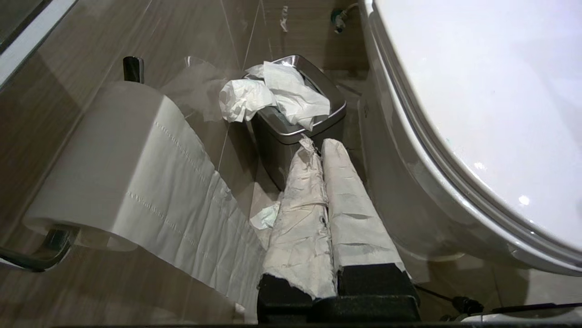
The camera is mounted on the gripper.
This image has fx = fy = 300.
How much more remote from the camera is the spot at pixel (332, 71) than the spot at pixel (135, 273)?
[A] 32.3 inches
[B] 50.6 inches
A

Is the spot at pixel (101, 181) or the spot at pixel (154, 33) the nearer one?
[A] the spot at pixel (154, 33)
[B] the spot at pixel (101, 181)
B

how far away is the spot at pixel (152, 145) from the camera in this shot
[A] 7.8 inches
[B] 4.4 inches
A

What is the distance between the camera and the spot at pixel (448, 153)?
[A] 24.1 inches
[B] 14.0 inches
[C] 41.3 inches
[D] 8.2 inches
B

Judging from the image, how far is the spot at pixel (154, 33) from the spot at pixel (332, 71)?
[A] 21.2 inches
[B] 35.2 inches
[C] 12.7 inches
B

